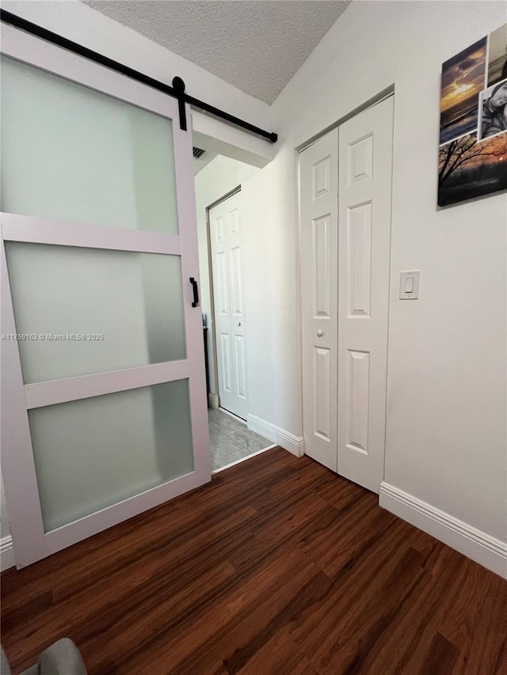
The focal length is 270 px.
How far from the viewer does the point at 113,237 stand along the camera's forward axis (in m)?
1.33

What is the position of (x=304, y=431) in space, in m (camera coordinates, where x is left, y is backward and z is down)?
(-0.38, -1.97, 0.70)

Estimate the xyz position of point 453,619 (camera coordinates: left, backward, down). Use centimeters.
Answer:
(-71, -94, 100)

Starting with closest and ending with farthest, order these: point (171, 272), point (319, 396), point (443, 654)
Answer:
point (443, 654), point (171, 272), point (319, 396)

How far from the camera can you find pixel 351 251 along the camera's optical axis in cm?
150

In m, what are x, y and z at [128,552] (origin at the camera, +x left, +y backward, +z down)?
(0.59, -1.26, 1.02)

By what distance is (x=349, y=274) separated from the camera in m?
1.52

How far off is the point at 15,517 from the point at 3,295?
97 cm

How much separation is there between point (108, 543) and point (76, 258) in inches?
55.3

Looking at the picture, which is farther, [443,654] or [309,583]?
[309,583]

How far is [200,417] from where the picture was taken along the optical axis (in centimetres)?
168

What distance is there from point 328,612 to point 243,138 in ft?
8.17

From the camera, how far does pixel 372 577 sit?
3.58ft

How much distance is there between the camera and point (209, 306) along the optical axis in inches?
118

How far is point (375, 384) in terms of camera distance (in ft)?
4.82

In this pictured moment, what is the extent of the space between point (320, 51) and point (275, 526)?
2.66 m

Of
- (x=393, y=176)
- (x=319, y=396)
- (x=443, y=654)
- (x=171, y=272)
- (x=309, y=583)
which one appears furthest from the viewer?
(x=319, y=396)

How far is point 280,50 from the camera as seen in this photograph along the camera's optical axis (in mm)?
1562

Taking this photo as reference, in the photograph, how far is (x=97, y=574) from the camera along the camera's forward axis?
45.6 inches

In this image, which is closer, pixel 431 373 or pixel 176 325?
pixel 431 373

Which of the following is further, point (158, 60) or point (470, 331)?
point (158, 60)

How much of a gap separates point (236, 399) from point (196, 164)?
2.41 m

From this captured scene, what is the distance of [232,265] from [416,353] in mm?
1798
